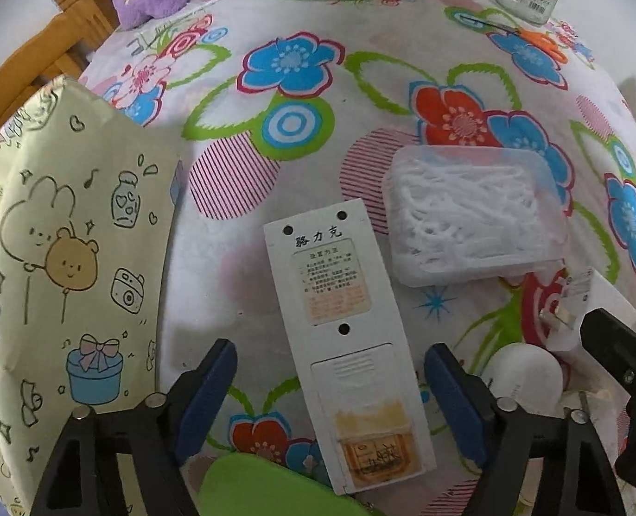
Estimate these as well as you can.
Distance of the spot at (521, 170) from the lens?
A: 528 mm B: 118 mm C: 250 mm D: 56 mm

B

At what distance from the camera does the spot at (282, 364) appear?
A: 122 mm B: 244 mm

A

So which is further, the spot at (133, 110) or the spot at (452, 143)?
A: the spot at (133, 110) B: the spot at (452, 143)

A

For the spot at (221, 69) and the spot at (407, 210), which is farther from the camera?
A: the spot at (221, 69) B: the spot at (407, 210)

A

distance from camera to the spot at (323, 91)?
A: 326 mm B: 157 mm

B

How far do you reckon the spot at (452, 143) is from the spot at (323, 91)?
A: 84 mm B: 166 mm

A

